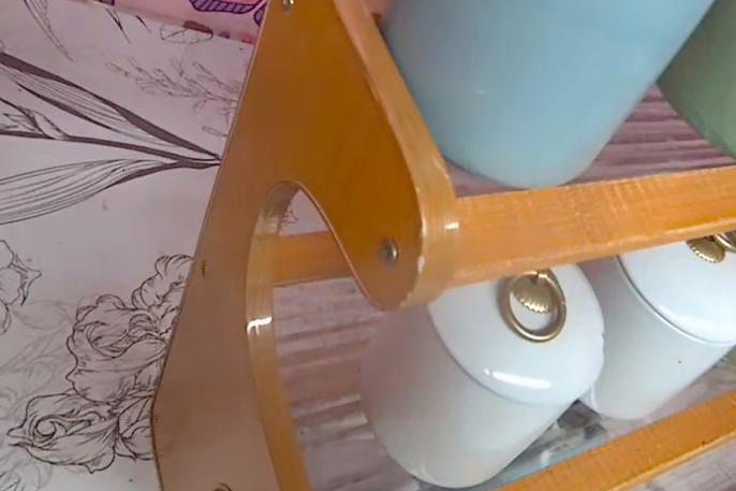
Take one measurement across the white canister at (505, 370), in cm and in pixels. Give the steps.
Actual span ~ 9.5 cm
Opposite edges: (370, 423), (603, 332)
Apparent span = sqrt((603 - 370)**2 + (423 - 332)**2) = 250 px
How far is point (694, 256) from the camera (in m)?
0.308
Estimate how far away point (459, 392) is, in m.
0.244
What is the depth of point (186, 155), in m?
0.527
